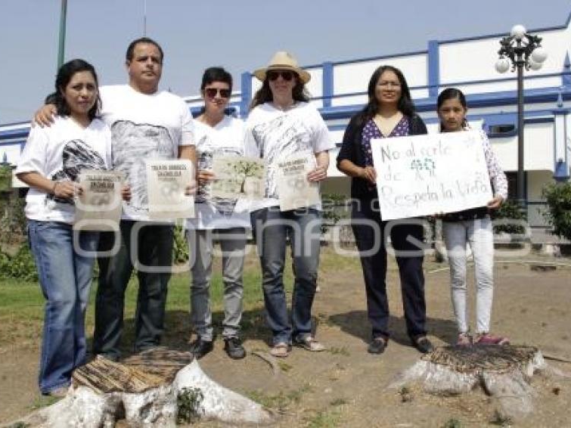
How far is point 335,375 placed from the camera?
429cm

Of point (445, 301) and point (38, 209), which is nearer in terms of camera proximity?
point (38, 209)

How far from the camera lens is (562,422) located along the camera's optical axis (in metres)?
3.28

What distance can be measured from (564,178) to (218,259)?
1277 cm

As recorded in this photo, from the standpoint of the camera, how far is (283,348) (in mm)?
4727

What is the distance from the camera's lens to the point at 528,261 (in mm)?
10781

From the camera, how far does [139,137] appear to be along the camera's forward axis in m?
4.13

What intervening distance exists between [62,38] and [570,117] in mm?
15924

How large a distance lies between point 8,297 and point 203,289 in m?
4.91

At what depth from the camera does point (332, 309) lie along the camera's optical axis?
6.81m

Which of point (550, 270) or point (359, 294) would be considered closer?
point (359, 294)

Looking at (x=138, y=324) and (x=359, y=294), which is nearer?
(x=138, y=324)

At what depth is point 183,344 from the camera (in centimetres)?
523

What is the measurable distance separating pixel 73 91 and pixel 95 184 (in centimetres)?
59

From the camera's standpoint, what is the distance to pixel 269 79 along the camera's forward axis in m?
4.71

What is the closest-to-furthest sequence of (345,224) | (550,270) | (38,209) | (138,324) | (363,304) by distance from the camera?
(38,209), (138,324), (363,304), (550,270), (345,224)

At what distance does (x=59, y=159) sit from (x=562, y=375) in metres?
3.41

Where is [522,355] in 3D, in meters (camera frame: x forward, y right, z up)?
(3.79, 1.44, -0.86)

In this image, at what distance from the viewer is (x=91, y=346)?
194 inches

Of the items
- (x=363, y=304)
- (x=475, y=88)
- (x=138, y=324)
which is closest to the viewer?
(x=138, y=324)

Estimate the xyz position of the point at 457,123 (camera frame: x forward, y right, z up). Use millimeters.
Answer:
(4732, 1308, 685)

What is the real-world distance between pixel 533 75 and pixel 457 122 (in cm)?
1912

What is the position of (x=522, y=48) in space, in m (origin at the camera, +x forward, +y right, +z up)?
(14.71, 5.58, 3.91)
